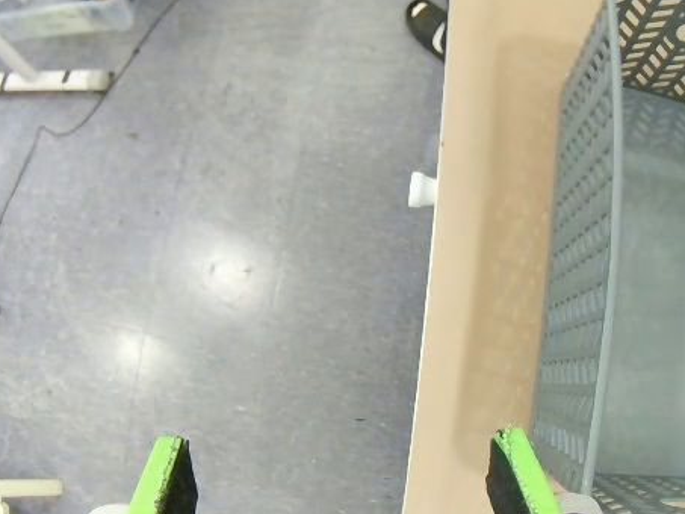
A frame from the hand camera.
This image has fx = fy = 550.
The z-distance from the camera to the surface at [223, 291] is 118.7 centimetres.
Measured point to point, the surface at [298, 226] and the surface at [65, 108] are 75.5 centimetres apart.
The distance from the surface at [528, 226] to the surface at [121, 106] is 124.4 centimetres.
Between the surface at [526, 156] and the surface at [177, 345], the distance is 98.1 centimetres.
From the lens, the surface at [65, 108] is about 133.3 centimetres away.
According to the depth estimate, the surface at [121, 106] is 131.4 centimetres from the camera.
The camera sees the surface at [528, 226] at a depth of 35.4 centimetres.
